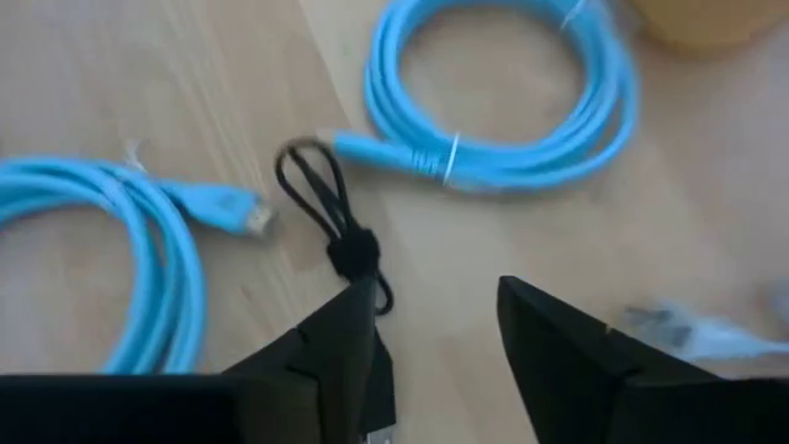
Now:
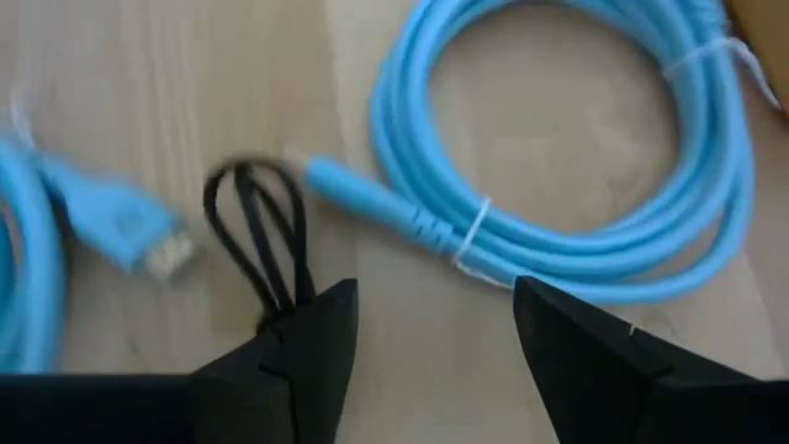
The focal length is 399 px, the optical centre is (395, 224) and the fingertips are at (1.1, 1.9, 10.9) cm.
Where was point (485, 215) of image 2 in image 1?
[457, 145]
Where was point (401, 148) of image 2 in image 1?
[390, 114]
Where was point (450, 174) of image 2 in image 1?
[430, 125]
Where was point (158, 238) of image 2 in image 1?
[250, 209]
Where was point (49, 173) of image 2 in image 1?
[167, 188]
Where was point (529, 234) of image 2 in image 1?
[491, 152]
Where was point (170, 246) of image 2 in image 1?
[258, 212]
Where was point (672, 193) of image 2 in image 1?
[582, 106]
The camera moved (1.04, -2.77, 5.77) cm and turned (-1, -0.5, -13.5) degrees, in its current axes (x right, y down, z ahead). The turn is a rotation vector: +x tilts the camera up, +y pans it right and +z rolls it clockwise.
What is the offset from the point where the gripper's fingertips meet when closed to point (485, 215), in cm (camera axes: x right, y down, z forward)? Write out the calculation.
In image 1: (457, 145)
Lens distortion: small
With the camera's turn undone = (457, 145) rotated by (1, 0.5, 13.5) degrees = (478, 155)
Parallax in y = 155 − 215 = -60 px
Pixels from centre = 155 − 224 = -69 px
Depth = (focal length × move down − pixels from centre × move ahead) / parallax = (399 × (-2.77) − (-69) × 5.77) / (-60) = (-1105.23 − (-398.13)) / (-60) = -707.1 / (-60) = 11.8 cm
Right of the camera = (x − centre x) × depth / focal length = (485 − 395) × 11.8 / 399 = 2.7 cm
Down from the camera = (y − centre y) × depth / focal length = (215 − 224) × 11.8 / 399 = -0.3 cm
Offset = (right, down, depth) − fingertips = (2.7, -0.3, 11.8) − (1.1, 1.9, 10.9) = (1.6, -2.2, 0.9) cm
Would closing now pinch that exact spot? no
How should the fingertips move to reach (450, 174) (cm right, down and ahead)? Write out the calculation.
In image 1: (430, 125)
Lens distortion: small
With the camera's turn undone = (430, 125) rotated by (1, 0.5, 13.5) degrees = (457, 129)
Parallax in y = 129 − 174 = -45 px
Pixels from centre = 129 − 224 = -95 px
Depth = (focal length × move down − pixels from centre × move ahead) / parallax = (399 × (-2.77) − (-95) × 5.77) / (-45) = (-1105.23 − (-548.15)) / (-45) = -557.08 / (-45) = 12.4 cm
Right of the camera = (x − centre x) × depth / focal length = (450 − 395) × 12.4 / 399 = 1.7 cm
Down from the camera = (y − centre y) × depth / focal length = (174 − 224) × 12.4 / 399 = -1.6 cm
Offset = (right, down, depth) − fingertips = (1.7, -1.6, 12.4) − (1.1, 1.9, 10.9) = (0.6, -3.5, 1.5) cm
Would closing now pinch that exact spot? no
